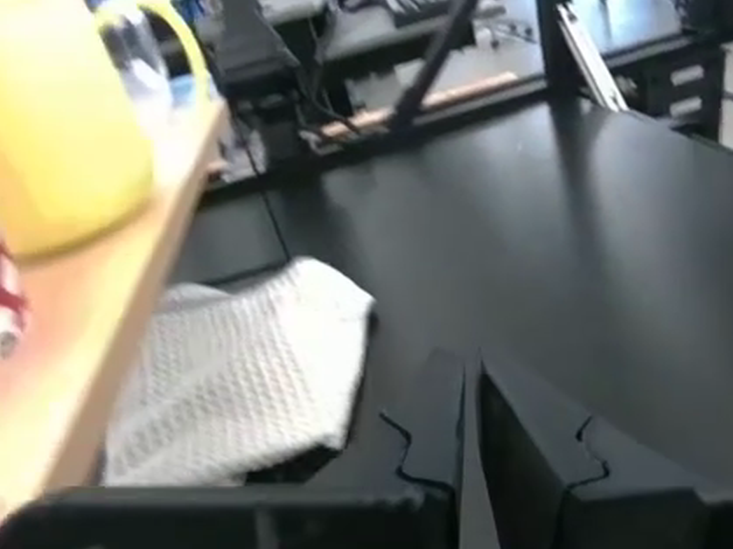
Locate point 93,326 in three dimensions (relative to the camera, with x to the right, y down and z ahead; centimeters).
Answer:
(-7.9, 1.5, 17.1)

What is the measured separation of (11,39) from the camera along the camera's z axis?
0.633 ft

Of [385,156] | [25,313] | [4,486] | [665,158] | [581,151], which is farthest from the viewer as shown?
[385,156]

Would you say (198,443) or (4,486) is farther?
(198,443)

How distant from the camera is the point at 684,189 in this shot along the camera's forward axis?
0.421 meters

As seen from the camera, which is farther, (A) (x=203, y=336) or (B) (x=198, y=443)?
(A) (x=203, y=336)

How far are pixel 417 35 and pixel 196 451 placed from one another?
0.915 m

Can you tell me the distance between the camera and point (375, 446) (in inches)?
2.61

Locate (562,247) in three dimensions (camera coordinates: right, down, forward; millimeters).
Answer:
(142, -19, 397)

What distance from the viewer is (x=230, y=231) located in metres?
0.591

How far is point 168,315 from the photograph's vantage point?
397 millimetres

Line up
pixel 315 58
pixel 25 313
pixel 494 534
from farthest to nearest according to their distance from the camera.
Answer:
pixel 315 58 > pixel 494 534 > pixel 25 313

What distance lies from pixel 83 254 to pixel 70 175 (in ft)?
0.097

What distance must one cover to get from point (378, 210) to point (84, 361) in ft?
1.318

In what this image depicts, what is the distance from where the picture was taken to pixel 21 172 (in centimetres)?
20.8

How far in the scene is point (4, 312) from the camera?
0.556ft

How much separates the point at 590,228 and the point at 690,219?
6.9cm

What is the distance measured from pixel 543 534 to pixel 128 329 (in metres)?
0.143

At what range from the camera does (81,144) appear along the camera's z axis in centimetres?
21.7

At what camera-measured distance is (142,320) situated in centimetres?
18.7

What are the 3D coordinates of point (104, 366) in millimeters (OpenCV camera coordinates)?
(-68, 24, 155)

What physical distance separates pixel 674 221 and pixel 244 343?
30.6 centimetres

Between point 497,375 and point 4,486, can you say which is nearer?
point 497,375
